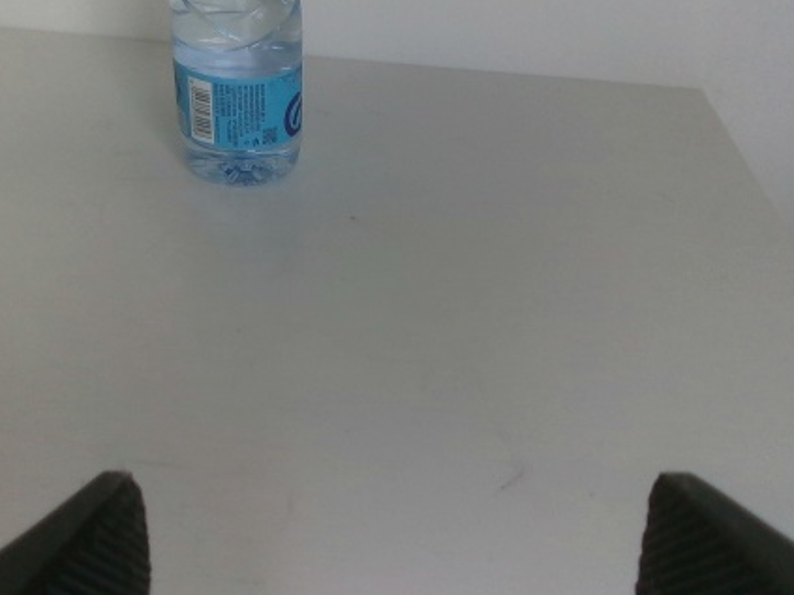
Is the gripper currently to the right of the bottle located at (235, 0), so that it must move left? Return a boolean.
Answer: True
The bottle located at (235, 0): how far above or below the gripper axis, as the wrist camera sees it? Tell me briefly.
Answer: 6.9 cm up.
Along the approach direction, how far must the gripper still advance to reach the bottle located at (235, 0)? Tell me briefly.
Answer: 32.8 cm forward.
